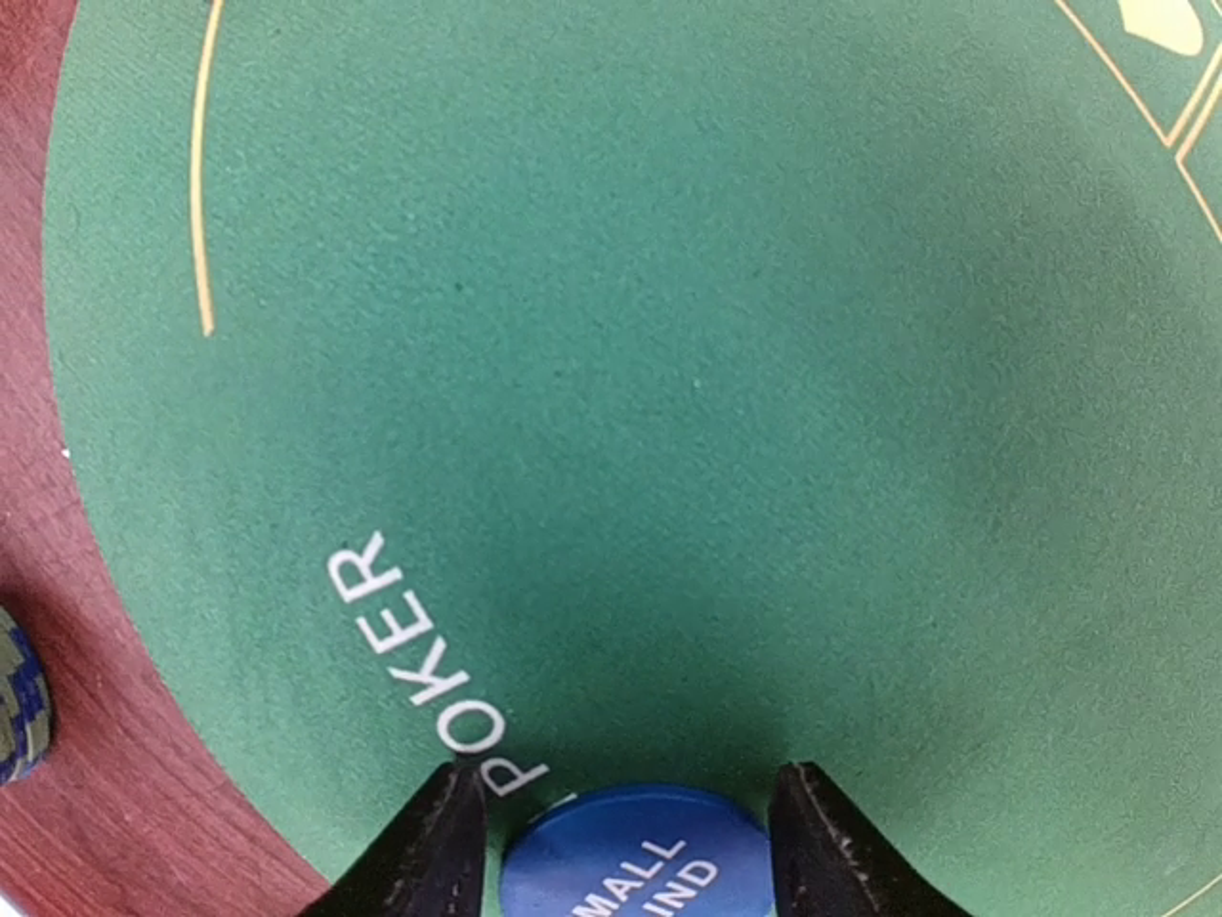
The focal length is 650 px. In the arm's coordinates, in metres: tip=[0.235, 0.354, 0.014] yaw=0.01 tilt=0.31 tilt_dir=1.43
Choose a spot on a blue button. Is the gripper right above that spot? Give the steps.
Blue button: pixel (652, 851)
Where the gripper would land: (631, 801)
Gap right in the image ≈ 0.003 m
Gap up in the image ≈ -0.008 m
Image right, in the arm's axes = (cos(yaw), sin(yaw)) = (cos(0.01), sin(0.01)) = (1.000, 0.010)
Image up, in the arm's axes = (-sin(yaw), cos(yaw)) = (-0.010, 1.000)
Move = gap right × image right + gap up × image up = 0.003 × (1.000, 0.010) + (-0.008) × (-0.010, 1.000) = (0.003, -0.008) m
Target = tip + move = (0.235, 0.354) + (0.003, -0.008) = (0.238, 0.346) m
Distance to move = √(0.003² + (-0.008)²) = 0.009 m
Lined up (within 0.02 m)? 0.009 < 0.02, so yes
